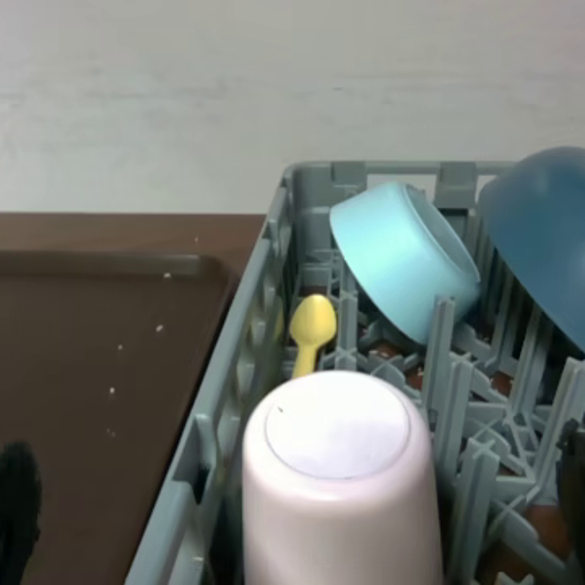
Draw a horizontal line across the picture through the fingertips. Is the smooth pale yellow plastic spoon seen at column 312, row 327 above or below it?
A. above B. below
A. above
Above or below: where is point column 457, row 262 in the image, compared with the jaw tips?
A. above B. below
A. above
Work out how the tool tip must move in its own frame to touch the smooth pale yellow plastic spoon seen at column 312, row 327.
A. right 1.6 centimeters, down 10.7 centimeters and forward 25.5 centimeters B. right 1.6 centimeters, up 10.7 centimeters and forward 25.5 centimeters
A. right 1.6 centimeters, down 10.7 centimeters and forward 25.5 centimeters
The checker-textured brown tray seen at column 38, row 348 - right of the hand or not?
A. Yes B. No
B. No
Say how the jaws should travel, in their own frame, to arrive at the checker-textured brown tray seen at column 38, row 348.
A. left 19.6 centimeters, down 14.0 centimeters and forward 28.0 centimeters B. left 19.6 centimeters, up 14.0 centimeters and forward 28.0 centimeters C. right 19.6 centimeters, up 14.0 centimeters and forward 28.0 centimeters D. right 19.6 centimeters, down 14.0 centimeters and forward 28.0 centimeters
A. left 19.6 centimeters, down 14.0 centimeters and forward 28.0 centimeters
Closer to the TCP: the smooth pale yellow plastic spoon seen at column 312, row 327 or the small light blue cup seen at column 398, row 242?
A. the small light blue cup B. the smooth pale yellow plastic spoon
A. the small light blue cup
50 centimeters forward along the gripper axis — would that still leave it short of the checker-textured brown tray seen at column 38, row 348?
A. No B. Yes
A. No
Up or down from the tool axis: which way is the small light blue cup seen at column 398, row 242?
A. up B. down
B. down
